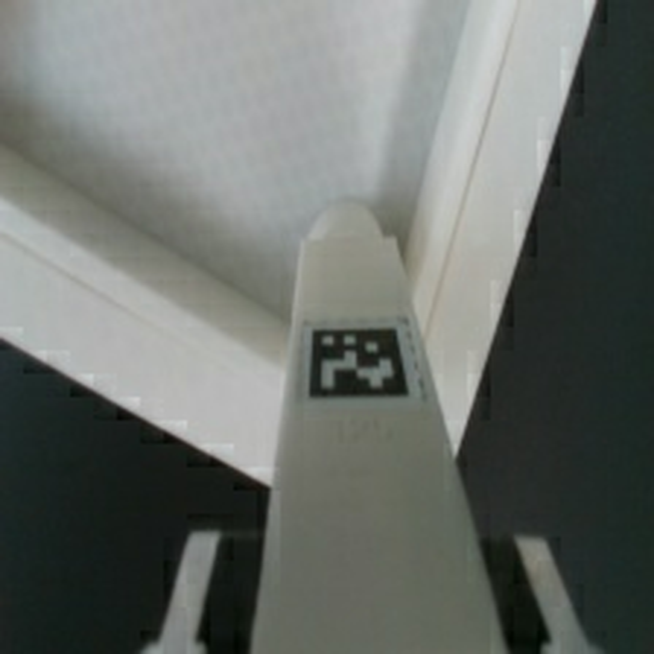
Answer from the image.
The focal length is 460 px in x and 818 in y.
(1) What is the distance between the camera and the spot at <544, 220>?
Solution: 0.177 metres or so.
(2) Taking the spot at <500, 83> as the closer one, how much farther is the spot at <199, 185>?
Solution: It's 0.029 metres farther away.
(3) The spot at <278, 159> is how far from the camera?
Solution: Around 0.169 metres.
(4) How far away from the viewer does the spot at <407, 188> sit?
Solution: 0.171 metres from the camera.
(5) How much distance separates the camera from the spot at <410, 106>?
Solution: Its depth is about 0.166 metres.
